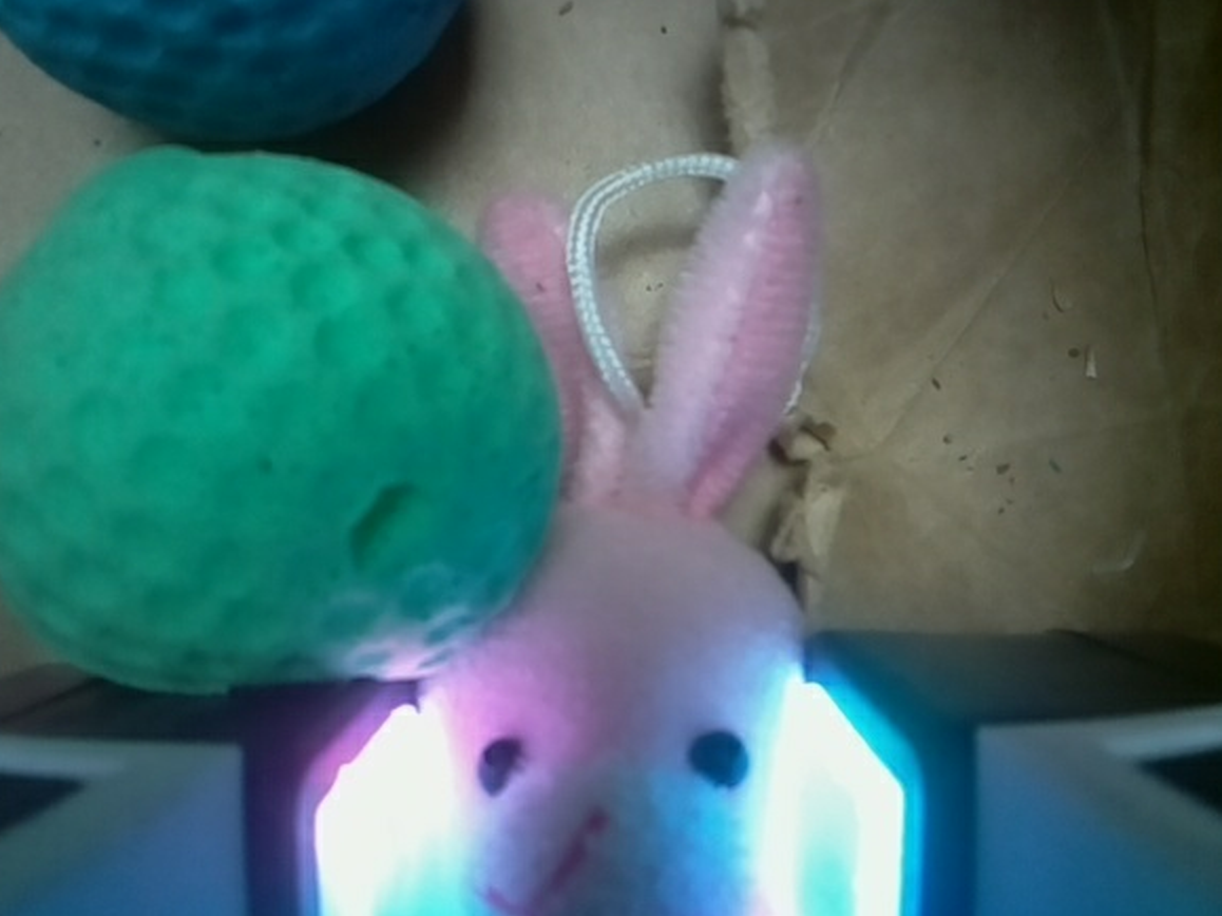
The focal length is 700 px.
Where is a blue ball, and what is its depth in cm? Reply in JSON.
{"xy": [220, 26], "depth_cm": 4.3}
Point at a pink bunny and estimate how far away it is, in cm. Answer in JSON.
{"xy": [642, 659], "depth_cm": 5.4}
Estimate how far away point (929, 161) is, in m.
0.07
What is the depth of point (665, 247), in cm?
7.0
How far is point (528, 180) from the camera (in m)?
0.07
